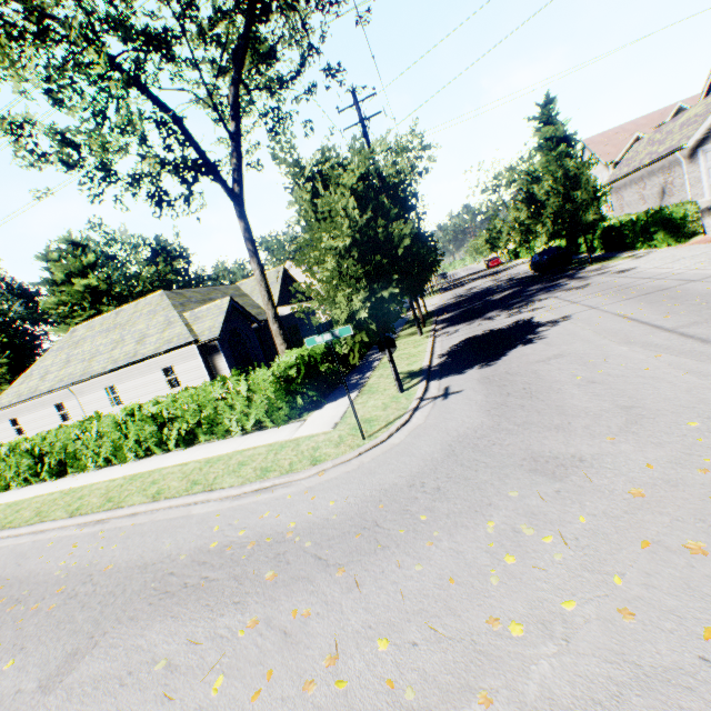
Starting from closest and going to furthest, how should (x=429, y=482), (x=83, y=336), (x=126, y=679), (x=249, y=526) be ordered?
(x=126, y=679)
(x=429, y=482)
(x=249, y=526)
(x=83, y=336)

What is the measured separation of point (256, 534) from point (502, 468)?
12.1 feet

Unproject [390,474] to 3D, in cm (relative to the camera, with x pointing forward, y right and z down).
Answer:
(567, 56, 190)

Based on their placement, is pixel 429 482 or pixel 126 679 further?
pixel 429 482

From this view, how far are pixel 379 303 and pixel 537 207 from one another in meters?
25.9

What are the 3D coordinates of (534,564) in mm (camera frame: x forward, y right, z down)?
(3277, 1654, 1931)

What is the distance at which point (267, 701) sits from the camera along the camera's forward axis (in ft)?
9.45

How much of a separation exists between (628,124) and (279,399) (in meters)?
61.2

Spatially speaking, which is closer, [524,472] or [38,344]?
[524,472]

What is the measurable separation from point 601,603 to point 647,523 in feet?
3.39

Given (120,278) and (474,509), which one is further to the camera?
(120,278)

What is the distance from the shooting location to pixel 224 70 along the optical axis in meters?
16.5

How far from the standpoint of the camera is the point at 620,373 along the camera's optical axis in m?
6.45

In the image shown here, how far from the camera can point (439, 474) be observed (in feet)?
17.1

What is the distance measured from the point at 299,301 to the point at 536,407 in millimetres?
32466

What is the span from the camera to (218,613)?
401 cm

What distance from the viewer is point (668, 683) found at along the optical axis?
7.19ft

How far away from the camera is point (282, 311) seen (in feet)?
101

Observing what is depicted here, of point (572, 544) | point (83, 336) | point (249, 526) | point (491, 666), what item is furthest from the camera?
point (83, 336)

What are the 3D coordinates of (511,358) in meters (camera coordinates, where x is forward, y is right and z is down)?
(9.45, 4.15, 0.07)

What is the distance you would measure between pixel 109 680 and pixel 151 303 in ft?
87.6

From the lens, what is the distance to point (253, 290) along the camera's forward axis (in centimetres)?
3394

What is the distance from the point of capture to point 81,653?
162 inches
